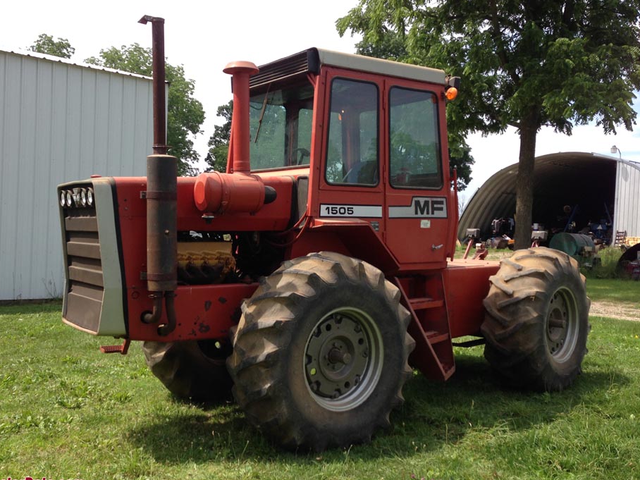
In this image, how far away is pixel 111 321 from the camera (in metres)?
4.35

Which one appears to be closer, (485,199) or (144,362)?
(144,362)

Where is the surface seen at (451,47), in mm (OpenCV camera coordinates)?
(3034, -4443, 14938)

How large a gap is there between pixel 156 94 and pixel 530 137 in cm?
1380

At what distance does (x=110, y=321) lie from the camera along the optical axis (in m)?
4.34

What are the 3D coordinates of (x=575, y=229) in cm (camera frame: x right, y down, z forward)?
(1134, -47, 2878)

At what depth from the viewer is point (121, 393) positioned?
234 inches

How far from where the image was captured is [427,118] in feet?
19.4

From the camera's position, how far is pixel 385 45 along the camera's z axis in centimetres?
4121

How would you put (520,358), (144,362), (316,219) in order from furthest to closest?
(144,362)
(520,358)
(316,219)

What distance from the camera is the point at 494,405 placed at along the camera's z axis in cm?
573

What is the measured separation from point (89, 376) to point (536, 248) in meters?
4.84

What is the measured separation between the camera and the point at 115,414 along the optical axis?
17.7 feet

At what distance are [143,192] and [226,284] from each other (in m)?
0.93

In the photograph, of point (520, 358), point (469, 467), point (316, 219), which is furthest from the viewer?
point (520, 358)

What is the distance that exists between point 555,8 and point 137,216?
13.4 m

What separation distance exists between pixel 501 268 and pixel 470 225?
882 inches

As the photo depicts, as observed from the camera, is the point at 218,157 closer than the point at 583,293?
No

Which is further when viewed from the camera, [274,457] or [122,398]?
[122,398]

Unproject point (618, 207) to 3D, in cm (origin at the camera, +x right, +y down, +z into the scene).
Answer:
(1133, -123, 2462)

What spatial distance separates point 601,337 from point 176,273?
677 centimetres

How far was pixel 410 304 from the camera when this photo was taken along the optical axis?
5.51 meters

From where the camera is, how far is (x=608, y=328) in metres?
9.86
